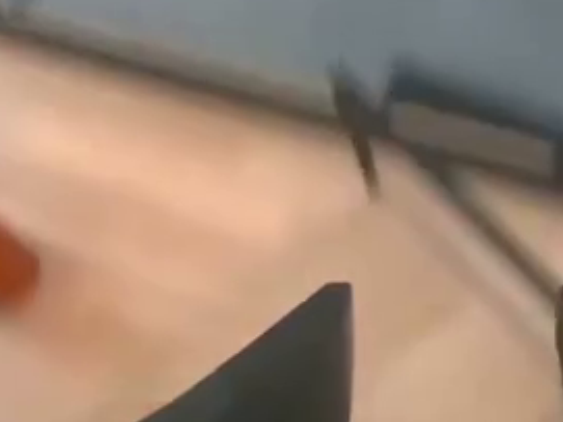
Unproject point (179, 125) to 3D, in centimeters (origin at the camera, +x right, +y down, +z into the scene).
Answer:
(-8.5, -7.5, 61.9)

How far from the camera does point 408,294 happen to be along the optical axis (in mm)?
450

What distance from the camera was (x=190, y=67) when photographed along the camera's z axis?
0.62 metres

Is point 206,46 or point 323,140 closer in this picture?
point 323,140

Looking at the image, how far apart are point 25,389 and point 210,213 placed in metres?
0.19

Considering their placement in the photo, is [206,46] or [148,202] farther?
[206,46]

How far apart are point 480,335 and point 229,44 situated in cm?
149.2

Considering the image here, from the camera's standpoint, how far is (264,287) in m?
0.48

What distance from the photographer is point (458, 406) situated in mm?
410

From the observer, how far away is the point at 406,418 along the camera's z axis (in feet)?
1.37

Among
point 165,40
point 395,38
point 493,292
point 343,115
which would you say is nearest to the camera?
point 493,292

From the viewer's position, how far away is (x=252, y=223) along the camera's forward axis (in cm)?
55.6

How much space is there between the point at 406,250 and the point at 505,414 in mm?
127

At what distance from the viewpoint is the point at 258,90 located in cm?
59.0

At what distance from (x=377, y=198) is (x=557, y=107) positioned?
1109 millimetres

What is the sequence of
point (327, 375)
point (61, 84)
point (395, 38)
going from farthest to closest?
point (395, 38), point (61, 84), point (327, 375)

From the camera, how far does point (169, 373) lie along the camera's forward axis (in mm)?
480

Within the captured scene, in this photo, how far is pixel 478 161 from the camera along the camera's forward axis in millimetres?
504

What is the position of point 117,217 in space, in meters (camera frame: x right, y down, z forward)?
(-0.133, 0.005, 0.598)

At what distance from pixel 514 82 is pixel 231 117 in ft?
3.53

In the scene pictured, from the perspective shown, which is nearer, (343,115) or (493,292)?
(493,292)

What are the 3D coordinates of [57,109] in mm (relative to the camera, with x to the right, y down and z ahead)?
(-201, -94, 669)

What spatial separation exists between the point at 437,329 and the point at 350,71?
1.28 meters
